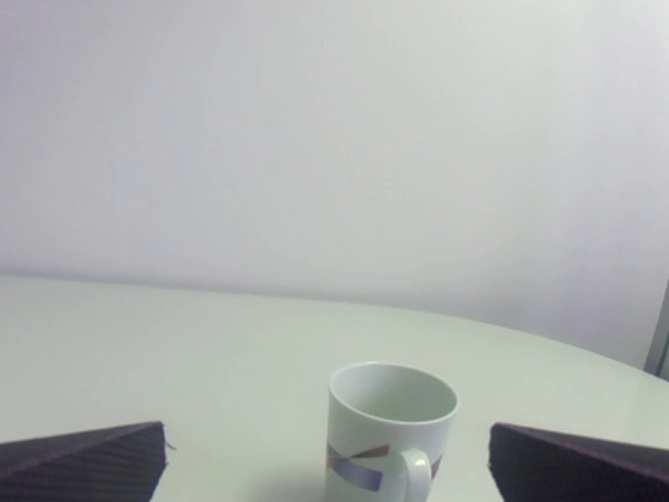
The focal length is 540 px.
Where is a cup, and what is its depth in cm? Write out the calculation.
Pixel: (378, 496)
Endpoints: (327, 451), (441, 455)
Apparent size = √((441 − 327)² + (455 − 451)²) = 114 px
True size ≈ 6.7 cm
Distance = focal length × true size / apparent size = 540 × 6.7 / 114 = 31.7 cm
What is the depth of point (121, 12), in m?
0.662
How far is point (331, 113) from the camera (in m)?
0.736
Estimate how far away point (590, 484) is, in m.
0.073
